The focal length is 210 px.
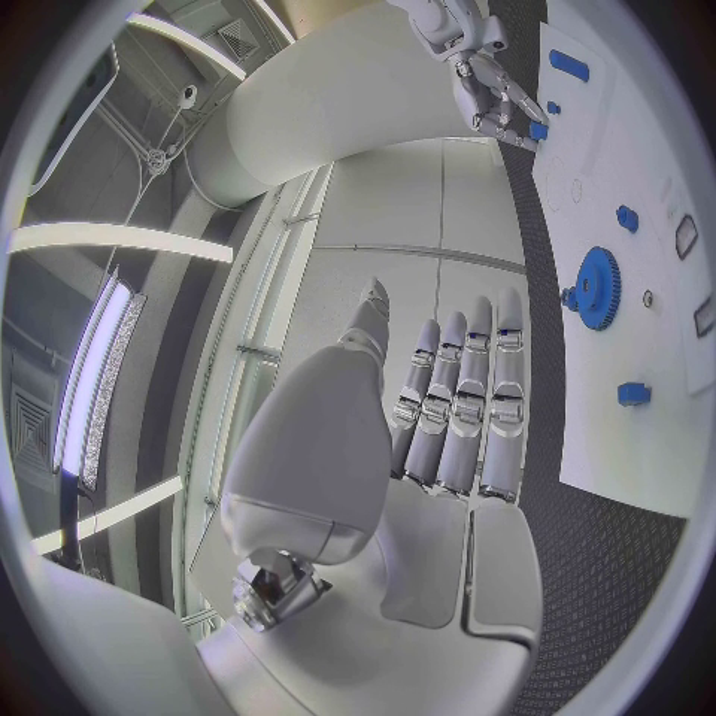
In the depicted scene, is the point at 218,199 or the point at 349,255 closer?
the point at 349,255

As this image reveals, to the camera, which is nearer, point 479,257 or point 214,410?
point 479,257

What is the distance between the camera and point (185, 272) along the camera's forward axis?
1.522 m

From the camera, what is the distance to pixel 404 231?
108.0cm

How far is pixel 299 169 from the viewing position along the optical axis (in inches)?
51.92

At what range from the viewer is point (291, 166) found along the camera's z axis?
1.279 m

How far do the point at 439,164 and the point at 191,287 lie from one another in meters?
2.345

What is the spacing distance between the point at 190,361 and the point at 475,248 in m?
2.282

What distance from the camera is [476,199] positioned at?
0.950m

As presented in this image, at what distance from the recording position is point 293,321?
124.6cm

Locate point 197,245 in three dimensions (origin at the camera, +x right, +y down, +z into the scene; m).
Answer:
(-1.173, -0.668, 1.076)

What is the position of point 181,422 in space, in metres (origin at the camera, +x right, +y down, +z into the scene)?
(-1.570, 0.427, 1.318)

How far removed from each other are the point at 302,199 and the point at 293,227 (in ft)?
1.209

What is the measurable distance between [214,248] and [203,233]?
0.769 meters

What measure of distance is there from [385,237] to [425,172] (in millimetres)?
538

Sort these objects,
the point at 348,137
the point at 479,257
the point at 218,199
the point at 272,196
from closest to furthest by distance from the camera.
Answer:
the point at 479,257 < the point at 348,137 < the point at 218,199 < the point at 272,196

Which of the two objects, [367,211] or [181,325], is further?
[181,325]

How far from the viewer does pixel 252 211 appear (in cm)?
172.7

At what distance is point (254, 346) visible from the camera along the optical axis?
175.3 cm

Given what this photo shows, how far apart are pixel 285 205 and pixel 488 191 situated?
2.067m

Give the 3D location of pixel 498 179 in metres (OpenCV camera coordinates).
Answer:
(0.880, -0.934, 0.915)

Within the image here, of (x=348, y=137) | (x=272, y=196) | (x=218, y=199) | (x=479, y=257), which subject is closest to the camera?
(x=479, y=257)

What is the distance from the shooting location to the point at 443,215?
3.311 ft
